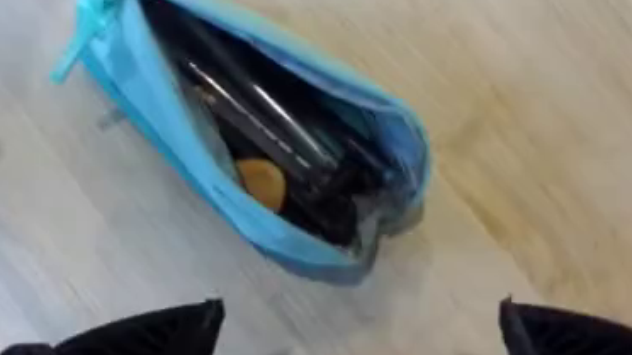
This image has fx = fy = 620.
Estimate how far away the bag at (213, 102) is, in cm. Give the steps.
Actual size ~ 19.4 cm
Endpoints: (78, 18), (403, 221)
Size in the image = sqrt((403 - 78)**2 + (221 - 18)**2) = 383 px
Distance = focal length * actual size / size in the image = 620 * 19.4 / 383 = 31.4 cm
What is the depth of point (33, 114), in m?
0.379
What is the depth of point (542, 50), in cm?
41.4
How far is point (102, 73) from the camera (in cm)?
36.4
